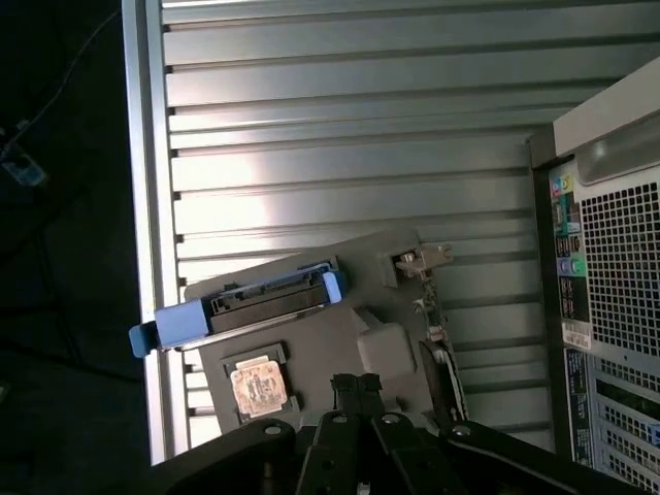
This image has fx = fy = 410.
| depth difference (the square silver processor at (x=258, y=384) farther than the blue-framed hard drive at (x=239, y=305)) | 13 cm. |
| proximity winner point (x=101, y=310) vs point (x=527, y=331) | Point (x=527, y=331). |
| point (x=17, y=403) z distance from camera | 120 cm. |
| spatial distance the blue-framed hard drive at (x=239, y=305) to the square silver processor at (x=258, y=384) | 16 cm. |
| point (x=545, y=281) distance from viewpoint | 36 cm. |
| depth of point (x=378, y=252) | 37 cm. |
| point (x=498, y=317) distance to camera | 37 cm. |
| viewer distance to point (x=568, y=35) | 38 cm. |
